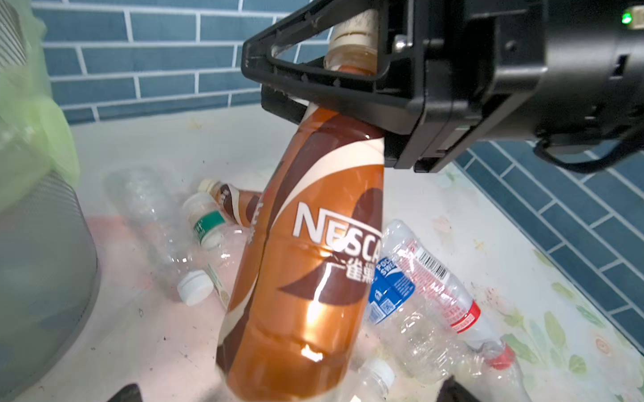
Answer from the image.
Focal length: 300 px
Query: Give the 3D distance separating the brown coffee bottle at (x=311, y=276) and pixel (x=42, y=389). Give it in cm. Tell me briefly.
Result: Close to 28.4 centimetres.
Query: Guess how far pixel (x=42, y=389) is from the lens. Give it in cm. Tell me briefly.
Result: Close to 21.6 centimetres.
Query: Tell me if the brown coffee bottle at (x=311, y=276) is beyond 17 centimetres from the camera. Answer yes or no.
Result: no
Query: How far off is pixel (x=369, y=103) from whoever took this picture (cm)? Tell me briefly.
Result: That's 10.9 centimetres.
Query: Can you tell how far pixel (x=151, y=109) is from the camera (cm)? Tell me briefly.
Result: It's roughly 47.1 centimetres from the lens.
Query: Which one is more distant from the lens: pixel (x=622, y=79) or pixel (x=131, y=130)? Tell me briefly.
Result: That would be pixel (x=131, y=130).
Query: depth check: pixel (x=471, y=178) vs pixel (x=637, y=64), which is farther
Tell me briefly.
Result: Pixel (x=471, y=178) is farther.
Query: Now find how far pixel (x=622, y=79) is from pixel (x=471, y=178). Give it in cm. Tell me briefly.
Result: It comes to 65.1 centimetres.
